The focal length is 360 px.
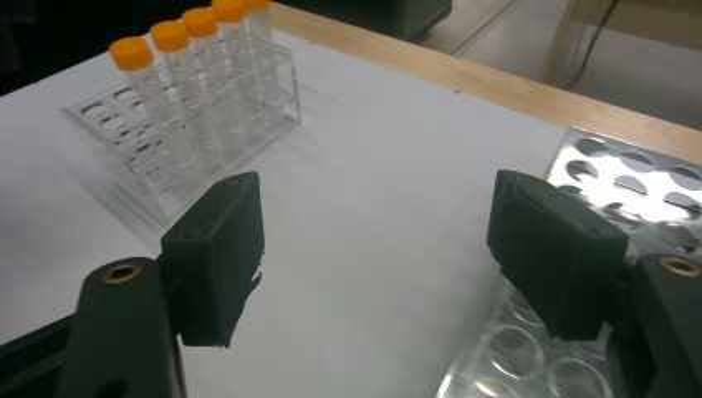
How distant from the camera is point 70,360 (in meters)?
0.05

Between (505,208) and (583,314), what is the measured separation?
1.10 inches

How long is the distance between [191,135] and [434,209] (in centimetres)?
18.7

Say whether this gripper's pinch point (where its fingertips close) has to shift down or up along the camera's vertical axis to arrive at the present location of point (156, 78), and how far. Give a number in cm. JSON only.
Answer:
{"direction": "up", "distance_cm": 8.2}

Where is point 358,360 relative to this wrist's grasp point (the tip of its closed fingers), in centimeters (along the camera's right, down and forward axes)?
(-0.4, 8.6, 9.3)

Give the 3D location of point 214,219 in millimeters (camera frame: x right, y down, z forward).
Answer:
(-29, 4, 76)

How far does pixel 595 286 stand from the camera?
0.229ft

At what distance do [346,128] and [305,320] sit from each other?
0.614 ft

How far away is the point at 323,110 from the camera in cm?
36.2

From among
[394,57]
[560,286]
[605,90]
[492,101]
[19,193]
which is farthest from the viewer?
[605,90]

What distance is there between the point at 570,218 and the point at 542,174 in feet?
0.82

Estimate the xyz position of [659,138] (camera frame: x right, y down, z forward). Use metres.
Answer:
(0.306, -0.060, 0.353)

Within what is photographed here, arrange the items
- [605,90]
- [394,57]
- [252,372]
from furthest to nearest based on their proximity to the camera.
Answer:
[605,90]
[394,57]
[252,372]

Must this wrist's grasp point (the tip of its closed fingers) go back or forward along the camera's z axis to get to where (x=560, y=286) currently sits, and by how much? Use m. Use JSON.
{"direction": "back", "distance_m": 0.039}

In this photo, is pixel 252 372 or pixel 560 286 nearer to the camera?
pixel 560 286

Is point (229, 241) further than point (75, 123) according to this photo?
No

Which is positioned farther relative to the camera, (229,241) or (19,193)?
(19,193)

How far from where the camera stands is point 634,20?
1144 millimetres

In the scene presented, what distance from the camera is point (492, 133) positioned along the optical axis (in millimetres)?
332

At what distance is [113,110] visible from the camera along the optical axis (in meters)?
0.25

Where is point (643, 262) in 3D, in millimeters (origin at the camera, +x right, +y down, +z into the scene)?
(53, 12, 65)

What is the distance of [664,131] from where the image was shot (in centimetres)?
35.9

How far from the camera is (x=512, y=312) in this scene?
19.5 cm

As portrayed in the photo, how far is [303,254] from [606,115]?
0.35 m

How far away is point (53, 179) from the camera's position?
305 mm

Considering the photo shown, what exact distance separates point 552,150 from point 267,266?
0.26m

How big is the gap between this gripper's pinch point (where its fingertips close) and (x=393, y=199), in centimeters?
17.3
